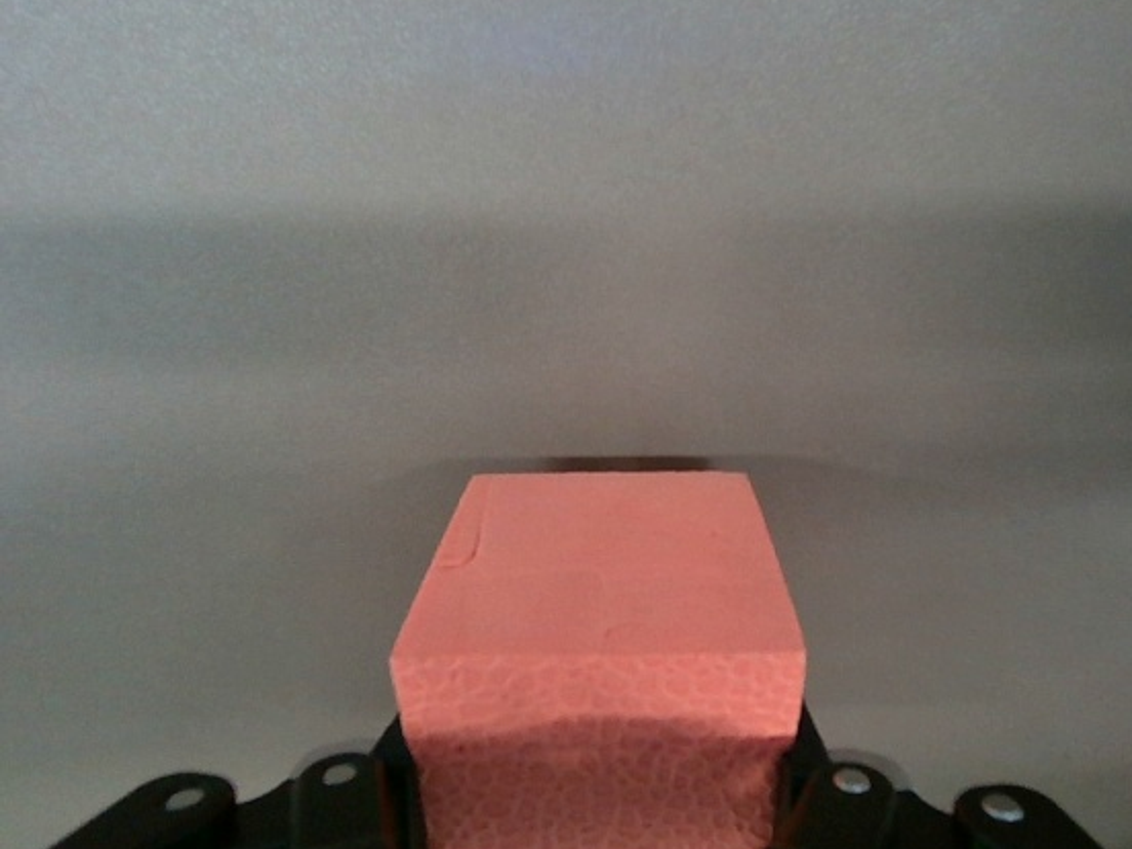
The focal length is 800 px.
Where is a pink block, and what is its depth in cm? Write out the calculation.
Position in the image: (599, 661)
Endpoints: (396, 690), (800, 690)
Size in the image = 800 - 396 = 404 px
Physical size ≈ 5.8 cm
Depth = focal length * physical size / size in the image = 800 * 5.8 / 404 = 11.5 cm
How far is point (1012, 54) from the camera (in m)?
0.156
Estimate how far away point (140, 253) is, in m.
0.169
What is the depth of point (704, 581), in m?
0.128
